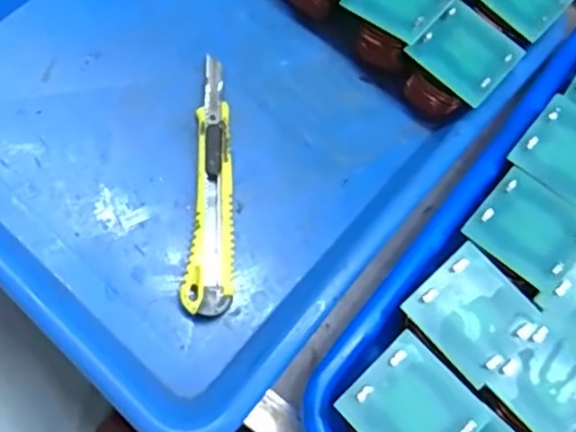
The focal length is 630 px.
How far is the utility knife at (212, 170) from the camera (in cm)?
32.2
